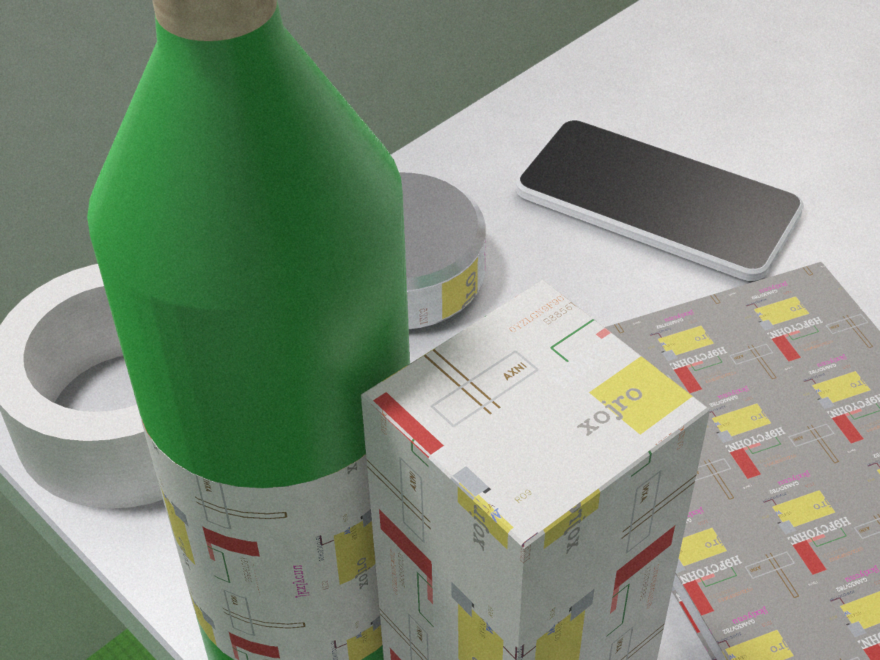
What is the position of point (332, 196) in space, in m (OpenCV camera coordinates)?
(-0.028, -0.035, 0.348)

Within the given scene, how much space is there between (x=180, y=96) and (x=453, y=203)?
34.6cm

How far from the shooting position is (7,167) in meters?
0.99

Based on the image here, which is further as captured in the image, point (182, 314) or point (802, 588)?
point (802, 588)

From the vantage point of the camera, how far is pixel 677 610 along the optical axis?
21.63 inches

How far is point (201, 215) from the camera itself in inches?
13.32

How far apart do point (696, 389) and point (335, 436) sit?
0.26 meters

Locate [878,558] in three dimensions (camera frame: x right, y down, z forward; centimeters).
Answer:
(17.9, 9.3, 54.8)

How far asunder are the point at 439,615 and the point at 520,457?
82 mm

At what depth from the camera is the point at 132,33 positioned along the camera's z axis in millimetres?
1007

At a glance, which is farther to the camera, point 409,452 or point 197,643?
point 197,643

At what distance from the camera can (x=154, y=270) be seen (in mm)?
347

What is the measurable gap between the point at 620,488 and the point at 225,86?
0.15 metres

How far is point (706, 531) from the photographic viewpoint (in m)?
0.56

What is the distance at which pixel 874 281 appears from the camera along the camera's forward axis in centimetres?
67.7

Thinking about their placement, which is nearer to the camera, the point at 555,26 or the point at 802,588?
the point at 802,588

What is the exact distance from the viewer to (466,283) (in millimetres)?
651

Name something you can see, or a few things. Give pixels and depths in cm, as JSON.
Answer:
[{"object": "phone", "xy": [661, 199], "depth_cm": 70.9}]
